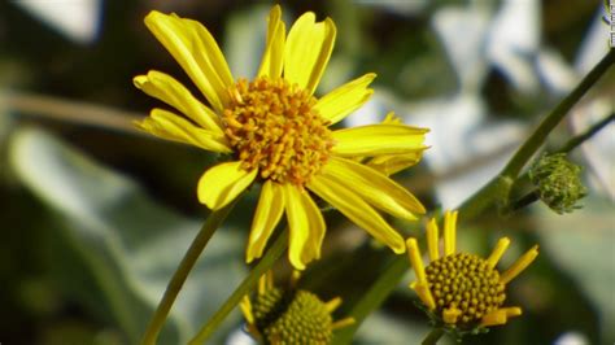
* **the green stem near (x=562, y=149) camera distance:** 18.0cm.
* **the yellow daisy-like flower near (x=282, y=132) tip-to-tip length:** 3.5cm.
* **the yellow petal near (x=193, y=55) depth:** 17.4cm.
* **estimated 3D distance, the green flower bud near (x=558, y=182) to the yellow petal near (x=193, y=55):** 3.9cm.
